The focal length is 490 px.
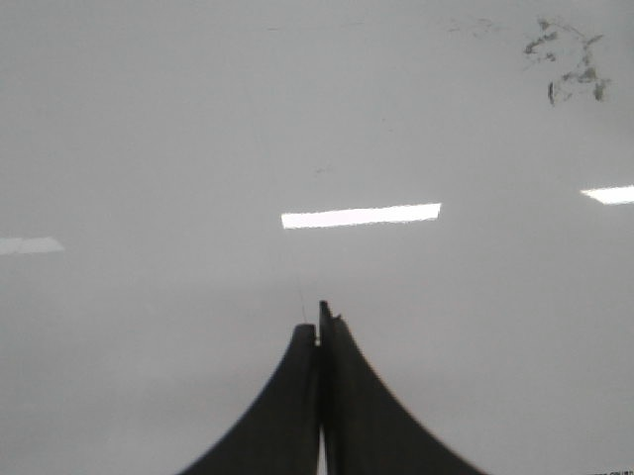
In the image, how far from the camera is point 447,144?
0.324 m

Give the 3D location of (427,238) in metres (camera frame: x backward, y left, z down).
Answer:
(-0.321, -0.075, 0.008)

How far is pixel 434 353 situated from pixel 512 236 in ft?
0.303

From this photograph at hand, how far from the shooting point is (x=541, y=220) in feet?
1.051

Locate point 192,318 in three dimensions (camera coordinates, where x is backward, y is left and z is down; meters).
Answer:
(-0.324, 0.080, 0.061)

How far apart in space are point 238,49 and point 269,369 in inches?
8.47

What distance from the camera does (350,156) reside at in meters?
0.325

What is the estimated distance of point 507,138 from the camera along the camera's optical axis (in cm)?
32.3

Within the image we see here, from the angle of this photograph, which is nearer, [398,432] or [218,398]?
[398,432]

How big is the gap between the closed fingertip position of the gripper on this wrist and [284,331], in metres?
0.210

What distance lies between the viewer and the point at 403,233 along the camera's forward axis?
32.2 cm

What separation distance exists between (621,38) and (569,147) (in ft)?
0.268

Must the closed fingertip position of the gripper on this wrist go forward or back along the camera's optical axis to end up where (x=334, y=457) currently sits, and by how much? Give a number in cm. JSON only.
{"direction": "back", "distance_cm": 4.4}

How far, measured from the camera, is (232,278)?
32.3cm

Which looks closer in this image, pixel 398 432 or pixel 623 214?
pixel 398 432

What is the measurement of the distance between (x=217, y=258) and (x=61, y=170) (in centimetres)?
12.2

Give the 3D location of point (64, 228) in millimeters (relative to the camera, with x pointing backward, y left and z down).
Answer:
(-330, 167, 1)

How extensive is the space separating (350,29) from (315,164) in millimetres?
94

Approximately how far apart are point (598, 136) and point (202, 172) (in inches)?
10.31

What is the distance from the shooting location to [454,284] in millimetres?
321

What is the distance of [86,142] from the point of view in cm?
33.2

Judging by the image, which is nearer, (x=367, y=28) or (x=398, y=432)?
(x=398, y=432)

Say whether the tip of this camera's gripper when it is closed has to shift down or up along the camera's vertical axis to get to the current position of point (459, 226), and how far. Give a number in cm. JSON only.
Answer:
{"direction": "up", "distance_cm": 3.2}

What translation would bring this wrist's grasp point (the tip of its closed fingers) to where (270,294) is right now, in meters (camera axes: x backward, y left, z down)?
(-0.206, 0.031, 0.013)

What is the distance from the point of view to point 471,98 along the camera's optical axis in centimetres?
32.5
